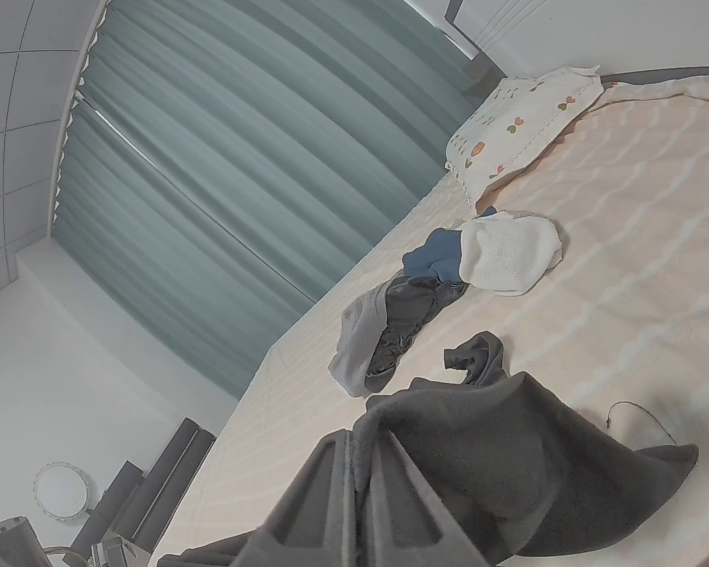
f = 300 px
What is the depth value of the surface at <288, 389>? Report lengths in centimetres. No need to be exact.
99 cm
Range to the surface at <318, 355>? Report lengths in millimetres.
965 mm
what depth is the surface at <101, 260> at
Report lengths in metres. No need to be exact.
2.33 m
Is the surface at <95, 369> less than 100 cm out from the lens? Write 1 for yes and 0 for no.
0
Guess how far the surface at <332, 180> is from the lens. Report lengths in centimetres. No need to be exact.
164 cm
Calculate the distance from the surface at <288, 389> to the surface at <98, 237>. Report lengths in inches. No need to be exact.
100 in
